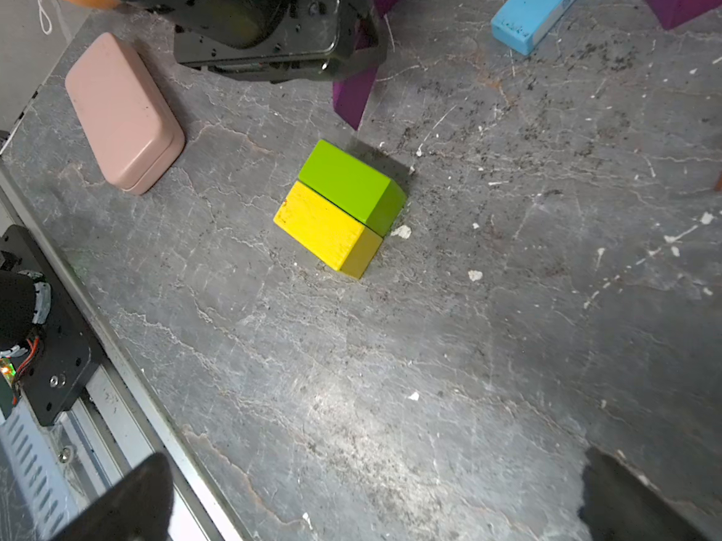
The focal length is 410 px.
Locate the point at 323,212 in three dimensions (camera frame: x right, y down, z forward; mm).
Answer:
(-22, -34, 249)

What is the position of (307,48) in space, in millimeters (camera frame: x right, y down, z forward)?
(-21, -84, 164)

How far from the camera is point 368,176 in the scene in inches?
9.44

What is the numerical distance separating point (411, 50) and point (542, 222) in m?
0.15

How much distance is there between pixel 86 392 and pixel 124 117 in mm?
213

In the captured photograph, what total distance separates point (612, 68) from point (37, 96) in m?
0.58

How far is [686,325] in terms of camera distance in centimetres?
18.7

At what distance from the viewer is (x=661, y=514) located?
0.07m

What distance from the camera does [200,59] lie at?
0.20 meters

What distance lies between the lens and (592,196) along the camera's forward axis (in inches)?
8.38

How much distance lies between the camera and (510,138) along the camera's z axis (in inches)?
9.37

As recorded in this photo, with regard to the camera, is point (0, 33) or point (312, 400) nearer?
point (312, 400)

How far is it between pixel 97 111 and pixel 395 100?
0.28m

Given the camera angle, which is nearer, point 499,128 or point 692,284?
point 692,284

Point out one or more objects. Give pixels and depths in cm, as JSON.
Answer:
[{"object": "floor", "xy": [445, 137], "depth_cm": 25.6}, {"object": "yellow brick", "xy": [326, 229], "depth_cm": 24.6}, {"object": "green brick", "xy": [350, 183], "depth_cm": 24.5}]

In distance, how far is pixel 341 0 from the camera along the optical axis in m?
0.16

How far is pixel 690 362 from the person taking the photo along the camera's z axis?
184mm

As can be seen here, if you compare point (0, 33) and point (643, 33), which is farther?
point (0, 33)
